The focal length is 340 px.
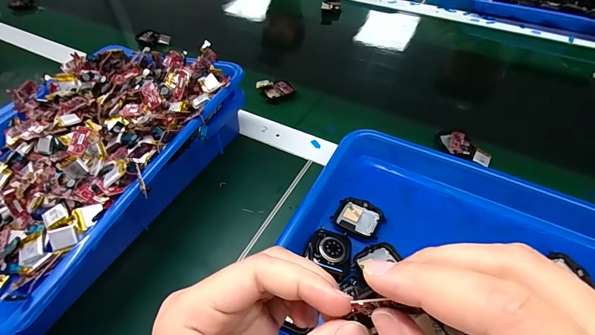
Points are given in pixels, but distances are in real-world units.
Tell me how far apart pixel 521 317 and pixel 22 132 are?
0.446 meters

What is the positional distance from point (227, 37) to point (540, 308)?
212.9 cm

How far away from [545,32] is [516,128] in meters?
1.436

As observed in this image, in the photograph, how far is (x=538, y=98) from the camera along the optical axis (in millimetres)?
1742

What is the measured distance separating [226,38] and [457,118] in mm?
1412

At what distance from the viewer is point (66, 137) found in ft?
1.121

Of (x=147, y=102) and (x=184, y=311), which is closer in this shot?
(x=184, y=311)

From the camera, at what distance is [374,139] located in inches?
14.87

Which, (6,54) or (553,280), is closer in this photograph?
(553,280)

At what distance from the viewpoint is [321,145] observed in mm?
435

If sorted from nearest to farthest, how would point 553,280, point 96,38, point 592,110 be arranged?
point 553,280 < point 96,38 < point 592,110

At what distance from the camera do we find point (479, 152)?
417 mm

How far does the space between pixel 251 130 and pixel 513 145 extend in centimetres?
187.3

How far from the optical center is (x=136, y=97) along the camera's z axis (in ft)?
1.274

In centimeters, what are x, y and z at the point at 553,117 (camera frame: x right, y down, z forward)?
(129.8, -25.2, 174.3)

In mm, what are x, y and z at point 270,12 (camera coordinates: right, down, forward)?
(-113, -645, 1437)

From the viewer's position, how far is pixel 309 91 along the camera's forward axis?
0.524 metres

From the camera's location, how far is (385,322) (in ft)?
0.386

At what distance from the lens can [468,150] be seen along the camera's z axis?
1.359 ft

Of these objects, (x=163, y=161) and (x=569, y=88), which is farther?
(x=569, y=88)

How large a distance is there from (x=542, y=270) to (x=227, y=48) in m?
2.112

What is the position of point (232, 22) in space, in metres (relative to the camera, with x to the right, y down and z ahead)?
(-0.375, -0.832, 1.977)

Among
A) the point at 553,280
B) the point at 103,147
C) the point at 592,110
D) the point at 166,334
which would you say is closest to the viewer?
the point at 553,280
